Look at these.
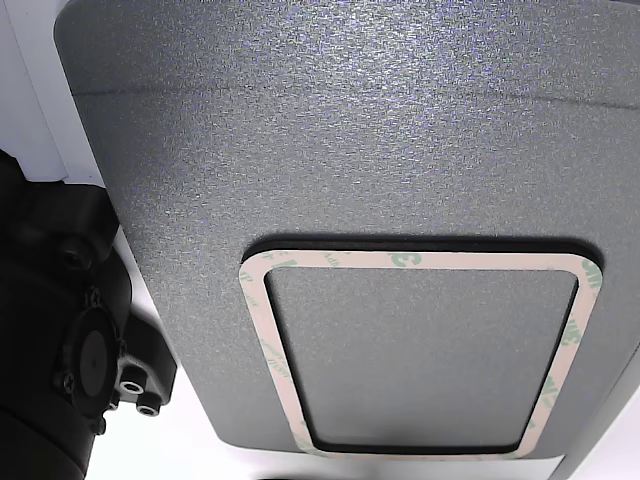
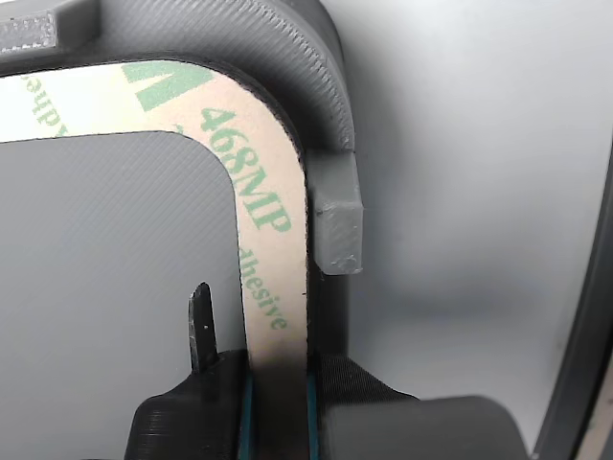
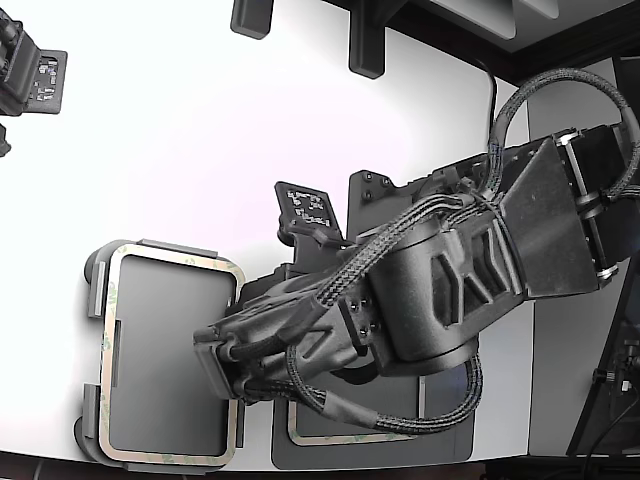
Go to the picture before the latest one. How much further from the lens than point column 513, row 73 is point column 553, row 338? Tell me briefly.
4.5 centimeters.
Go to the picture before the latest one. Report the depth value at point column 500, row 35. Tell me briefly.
Its depth is about 15.3 centimeters.
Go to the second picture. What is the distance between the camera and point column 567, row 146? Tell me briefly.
It's 16.9 centimeters away.
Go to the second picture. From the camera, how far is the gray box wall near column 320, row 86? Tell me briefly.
I'd estimate 10.8 centimeters.
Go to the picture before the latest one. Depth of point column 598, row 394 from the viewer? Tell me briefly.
I'd say 21.5 centimeters.
